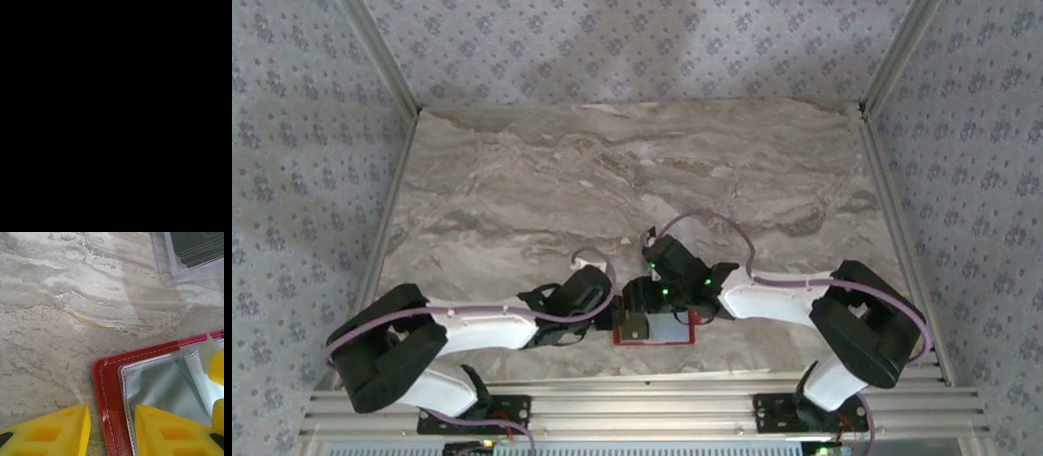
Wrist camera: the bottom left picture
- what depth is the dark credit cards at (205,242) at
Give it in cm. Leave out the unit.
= 10.3
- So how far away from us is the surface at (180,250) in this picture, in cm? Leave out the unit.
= 10.9
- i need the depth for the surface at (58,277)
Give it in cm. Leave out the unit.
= 9.0
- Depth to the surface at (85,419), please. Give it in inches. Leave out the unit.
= 3.4
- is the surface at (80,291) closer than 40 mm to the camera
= nope
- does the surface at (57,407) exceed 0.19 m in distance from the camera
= nope
